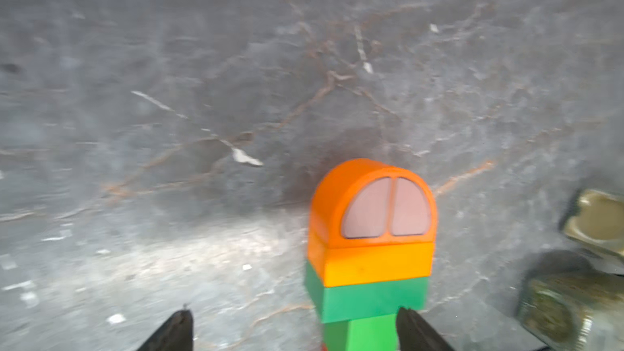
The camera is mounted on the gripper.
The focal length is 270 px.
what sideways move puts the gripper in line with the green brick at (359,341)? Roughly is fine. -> Right by 3 centimetres.
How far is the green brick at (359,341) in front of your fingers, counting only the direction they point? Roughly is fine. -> 3 centimetres.
